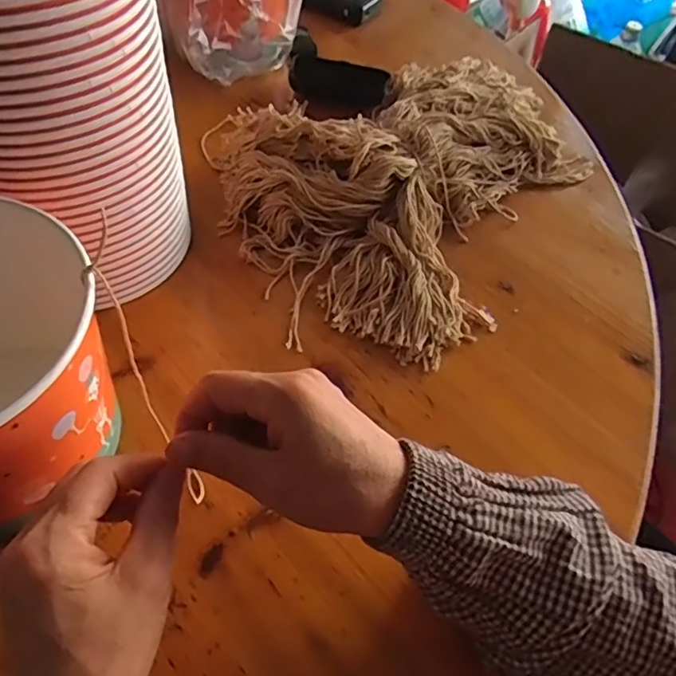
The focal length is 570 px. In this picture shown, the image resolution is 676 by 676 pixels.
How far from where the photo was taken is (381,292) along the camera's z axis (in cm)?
45.9

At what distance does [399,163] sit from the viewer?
1.611 ft

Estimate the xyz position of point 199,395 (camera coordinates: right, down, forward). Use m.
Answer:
(-0.065, 0.027, 0.268)

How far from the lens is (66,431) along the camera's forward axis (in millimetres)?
293

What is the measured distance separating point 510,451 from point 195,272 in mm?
287

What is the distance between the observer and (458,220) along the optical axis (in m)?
0.53

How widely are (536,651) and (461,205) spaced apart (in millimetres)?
373

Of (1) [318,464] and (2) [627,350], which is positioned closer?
(1) [318,464]

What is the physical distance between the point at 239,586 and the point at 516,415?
0.23 m

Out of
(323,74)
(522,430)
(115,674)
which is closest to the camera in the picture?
(115,674)

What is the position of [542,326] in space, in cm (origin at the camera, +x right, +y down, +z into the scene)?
(17.1, -1.0, 47.5)

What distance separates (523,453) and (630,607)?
5.02 inches

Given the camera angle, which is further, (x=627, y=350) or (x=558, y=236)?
(x=558, y=236)

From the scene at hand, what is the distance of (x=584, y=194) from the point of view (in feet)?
1.89

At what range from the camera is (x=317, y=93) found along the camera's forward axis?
0.68m

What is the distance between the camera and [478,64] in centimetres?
64.4

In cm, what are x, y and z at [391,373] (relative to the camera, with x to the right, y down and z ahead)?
(4.0, 2.7, 42.9)

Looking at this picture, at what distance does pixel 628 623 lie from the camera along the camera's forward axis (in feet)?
0.91

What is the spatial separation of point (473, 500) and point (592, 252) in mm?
346

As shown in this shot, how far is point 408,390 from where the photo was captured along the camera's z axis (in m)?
0.42

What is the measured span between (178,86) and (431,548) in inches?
21.81

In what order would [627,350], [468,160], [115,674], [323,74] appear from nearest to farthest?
[115,674], [627,350], [468,160], [323,74]

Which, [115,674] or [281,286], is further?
[281,286]
